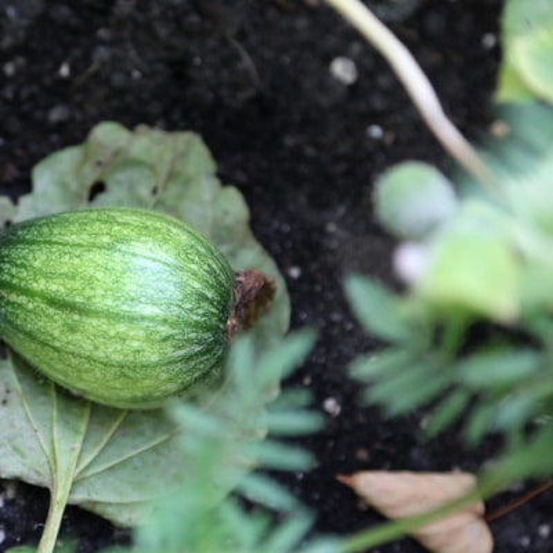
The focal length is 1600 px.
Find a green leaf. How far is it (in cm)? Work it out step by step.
Location: (83, 427)
Opposite edges: (47, 532), (161, 132)
Size in the image = √((161 − 47)² + (532 − 132)²) = 416 px
Physical size ≈ 15.8 cm
Distance = focal length × physical size / size in the image = 1600 × 15.8 / 416 = 60.8 cm
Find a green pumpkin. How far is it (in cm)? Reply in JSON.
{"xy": [108, 303], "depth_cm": 56.9}
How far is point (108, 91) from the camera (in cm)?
66.0
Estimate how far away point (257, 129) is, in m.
0.670
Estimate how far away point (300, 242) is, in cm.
66.3
